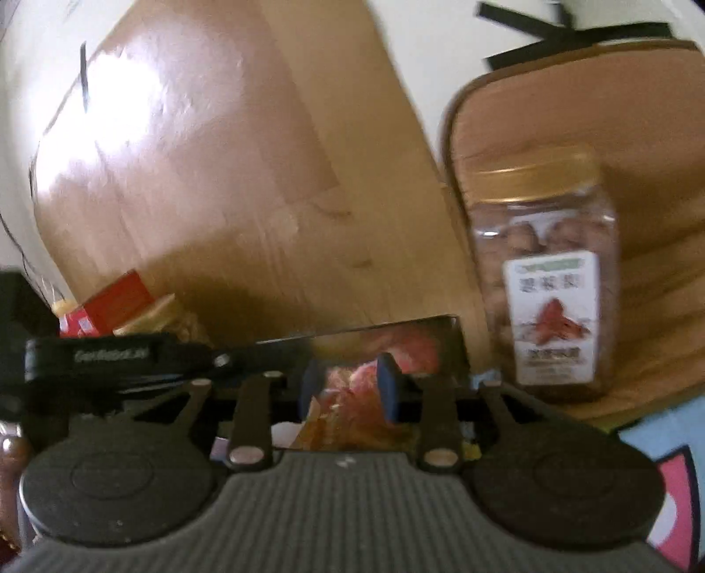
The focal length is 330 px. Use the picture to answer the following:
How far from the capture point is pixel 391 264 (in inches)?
12.15

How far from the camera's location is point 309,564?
0.03m

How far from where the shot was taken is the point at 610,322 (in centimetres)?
14.5

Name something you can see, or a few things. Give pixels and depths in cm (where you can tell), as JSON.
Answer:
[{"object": "tan cushion", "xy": [651, 132]}, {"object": "gold-lidded jar", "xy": [547, 273], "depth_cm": 15.5}]

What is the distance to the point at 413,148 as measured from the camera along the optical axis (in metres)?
0.25

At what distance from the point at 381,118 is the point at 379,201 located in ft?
0.24

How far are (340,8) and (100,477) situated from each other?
315mm

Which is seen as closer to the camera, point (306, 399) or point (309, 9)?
point (306, 399)

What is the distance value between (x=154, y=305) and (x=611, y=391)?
1.412 ft

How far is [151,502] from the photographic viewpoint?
38mm

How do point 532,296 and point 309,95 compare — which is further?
point 309,95

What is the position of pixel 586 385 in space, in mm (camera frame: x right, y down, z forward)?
(158, 67, 165)

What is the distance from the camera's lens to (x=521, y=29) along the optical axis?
6.76 inches

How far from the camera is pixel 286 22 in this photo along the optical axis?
0.22 m

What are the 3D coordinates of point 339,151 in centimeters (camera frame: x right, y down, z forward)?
(-0.6, -11.5, 26.9)

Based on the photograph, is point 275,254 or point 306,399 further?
point 275,254

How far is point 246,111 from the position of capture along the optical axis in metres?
0.27

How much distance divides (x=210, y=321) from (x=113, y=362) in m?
0.33
